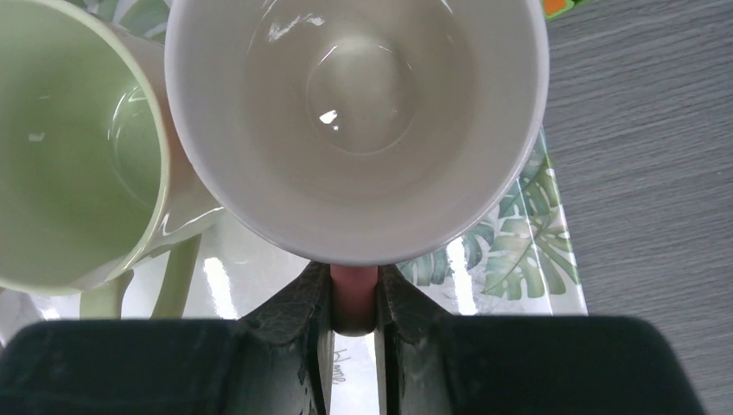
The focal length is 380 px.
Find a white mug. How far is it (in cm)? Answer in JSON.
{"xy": [357, 105], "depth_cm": 12.9}
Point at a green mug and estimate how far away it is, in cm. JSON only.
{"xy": [108, 203], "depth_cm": 17.2}
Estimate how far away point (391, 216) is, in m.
0.093
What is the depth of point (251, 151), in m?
0.097
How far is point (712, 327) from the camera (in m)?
0.206
